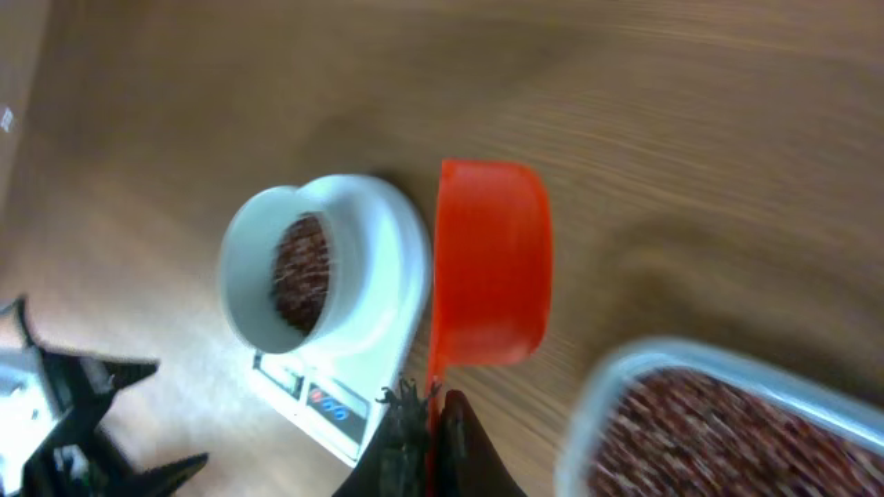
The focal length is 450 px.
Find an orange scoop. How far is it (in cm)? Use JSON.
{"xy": [492, 285], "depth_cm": 9.6}
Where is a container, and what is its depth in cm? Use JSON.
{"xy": [833, 412], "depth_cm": 17.6}
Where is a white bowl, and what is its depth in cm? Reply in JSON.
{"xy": [263, 221], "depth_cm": 35.4}
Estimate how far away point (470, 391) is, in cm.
32.9
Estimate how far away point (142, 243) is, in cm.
56.9
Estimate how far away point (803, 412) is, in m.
0.182
